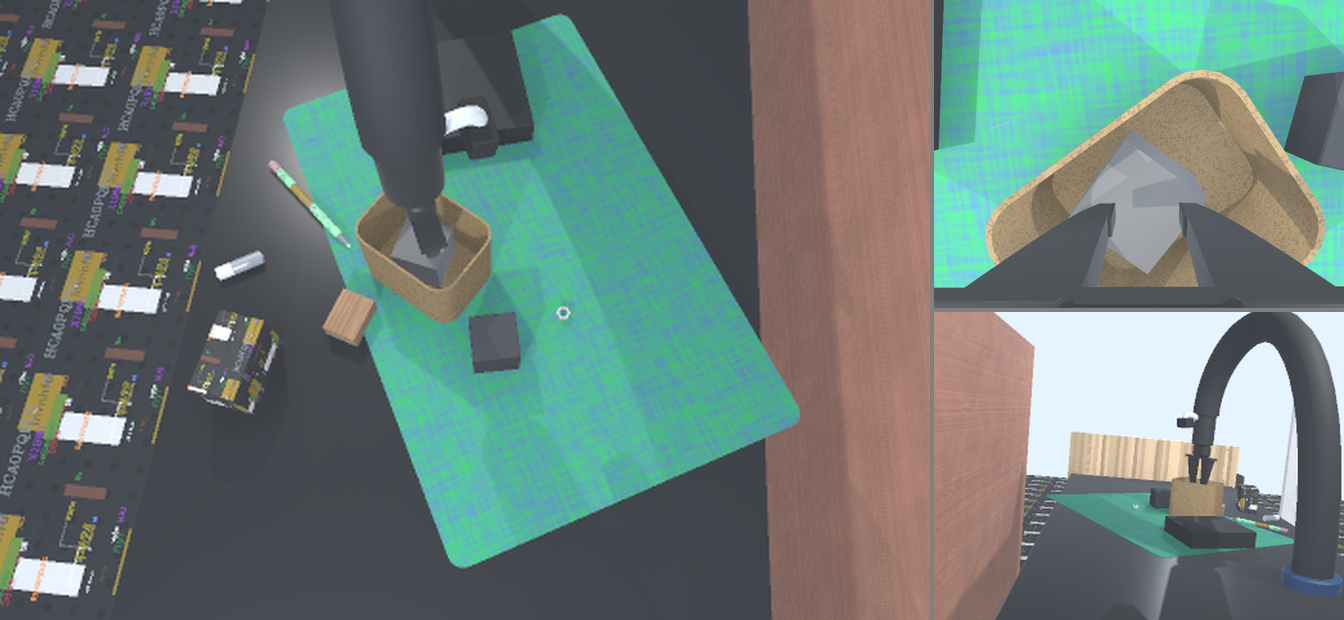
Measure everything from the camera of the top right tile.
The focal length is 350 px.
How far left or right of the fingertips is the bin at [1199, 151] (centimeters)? With respect to the gripper tips, the lateral displacement of the bin at [1199, 151] is 3.3 centimeters right.
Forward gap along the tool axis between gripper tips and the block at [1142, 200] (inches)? Counting only the direction the gripper points, the block at [1142, 200] is ahead of the jaw tips by 0.5 inches.
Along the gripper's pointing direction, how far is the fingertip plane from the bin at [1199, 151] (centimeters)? The approach depth from the fingertips to the bin at [1199, 151] is about 6.3 centimeters.
